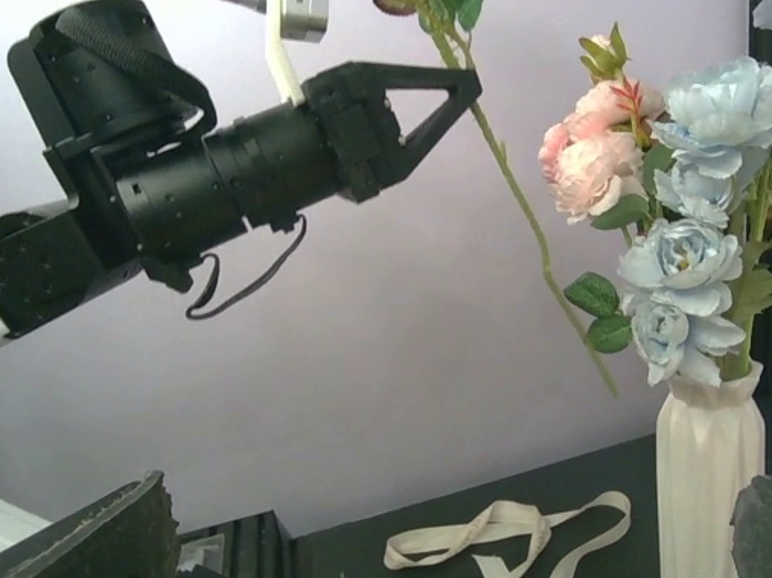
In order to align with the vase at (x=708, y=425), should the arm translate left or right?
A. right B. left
A
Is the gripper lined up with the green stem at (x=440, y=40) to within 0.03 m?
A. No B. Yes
A
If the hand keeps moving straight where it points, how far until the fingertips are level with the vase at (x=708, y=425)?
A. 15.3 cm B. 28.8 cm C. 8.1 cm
B
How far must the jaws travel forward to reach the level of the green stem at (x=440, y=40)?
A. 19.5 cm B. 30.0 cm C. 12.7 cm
B
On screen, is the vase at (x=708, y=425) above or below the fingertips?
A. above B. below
A
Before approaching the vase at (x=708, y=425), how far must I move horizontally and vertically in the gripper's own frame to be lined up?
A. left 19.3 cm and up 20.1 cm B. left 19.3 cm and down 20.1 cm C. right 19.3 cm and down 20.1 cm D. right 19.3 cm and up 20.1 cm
C
